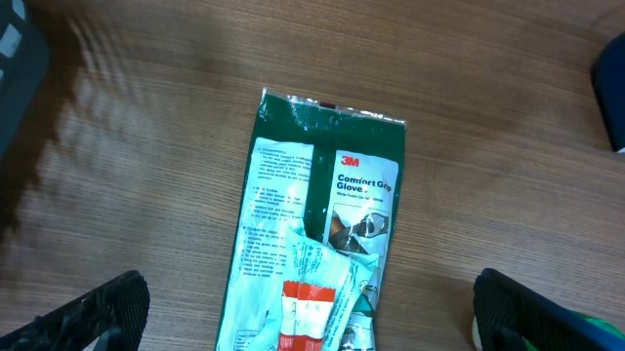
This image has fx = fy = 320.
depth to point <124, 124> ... 27 centimeters
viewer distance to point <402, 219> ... 29 centimeters
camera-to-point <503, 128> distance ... 32 centimeters
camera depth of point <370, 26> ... 32 centimeters
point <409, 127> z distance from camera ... 31 centimeters
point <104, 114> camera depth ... 27 centimeters
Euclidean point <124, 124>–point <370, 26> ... 25 centimeters
